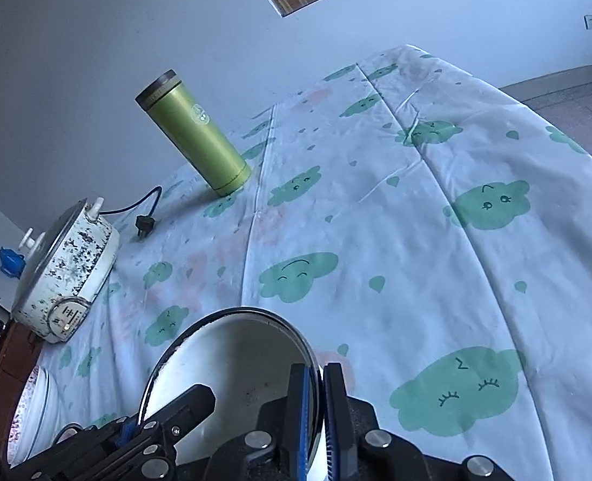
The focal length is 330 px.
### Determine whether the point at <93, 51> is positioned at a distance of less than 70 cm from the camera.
No.

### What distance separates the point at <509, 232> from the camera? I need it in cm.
18.1 cm.

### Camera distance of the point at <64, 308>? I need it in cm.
45.4 cm.

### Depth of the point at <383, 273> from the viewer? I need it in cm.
21.7 cm.

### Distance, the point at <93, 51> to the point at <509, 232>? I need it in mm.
2045 mm.

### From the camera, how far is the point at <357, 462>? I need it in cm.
6.5 cm.

